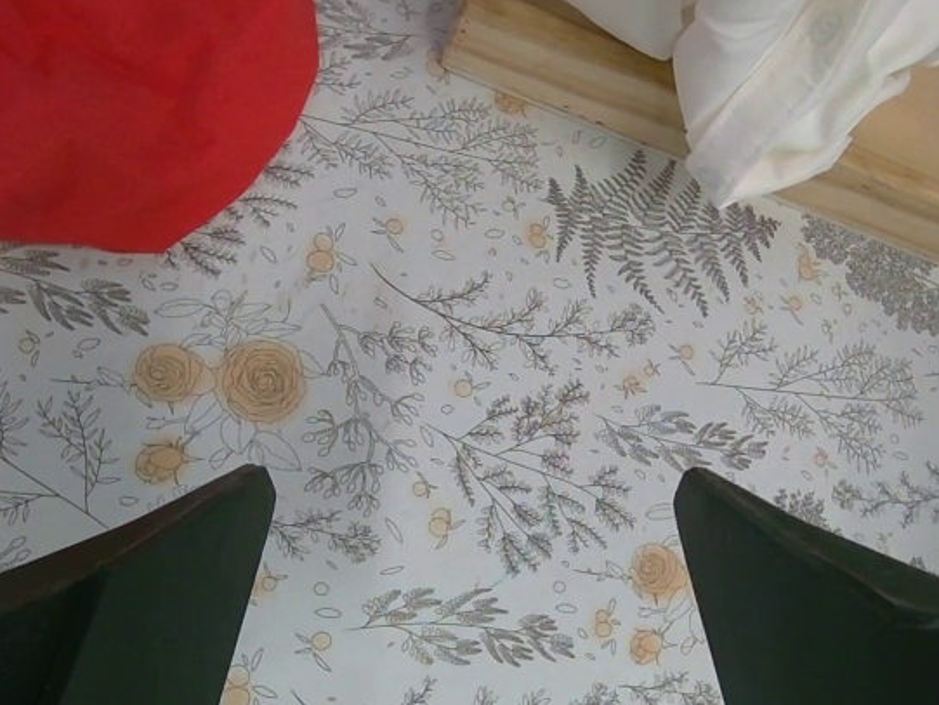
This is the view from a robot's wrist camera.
Need the left-right offset of the red cloth at (108, 105) wrt the fingertips. Tell me briefly.
=> Around 154 mm to the left.
teleop check: sideways distance from claw to the wooden rack at (906, 177)? Tell me briefly.
=> I'd say 249 mm to the right.
Project the fingertip-to-red cloth at (108, 105) vector onto the approach axis: how long is it? Tell me briefly.
=> 190 mm or so.
Along the gripper's pointing direction, would the wooden rack at (906, 177) lie beyond a 600 mm advance? Answer yes or no.
=> No.
